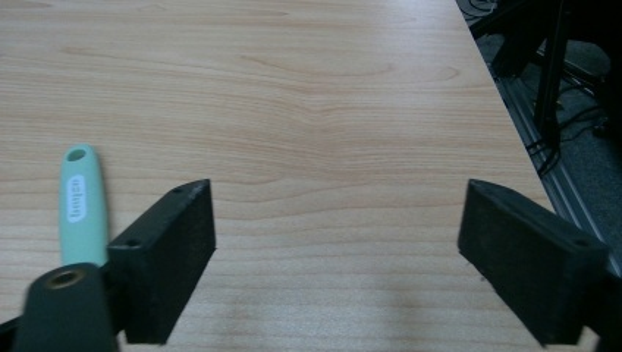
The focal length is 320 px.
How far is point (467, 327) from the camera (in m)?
0.115
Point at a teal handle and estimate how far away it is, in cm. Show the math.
Position in the image: (82, 211)
Opposite edges: (59, 204), (104, 204)
Size in pixels = 104 − 59 = 45 px
True size ≈ 1.8 cm
Depth = focal length × true size / size in pixels = 320 × 1.8 / 45 = 12.8 cm
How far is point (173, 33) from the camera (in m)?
0.220
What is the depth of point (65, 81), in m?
0.187
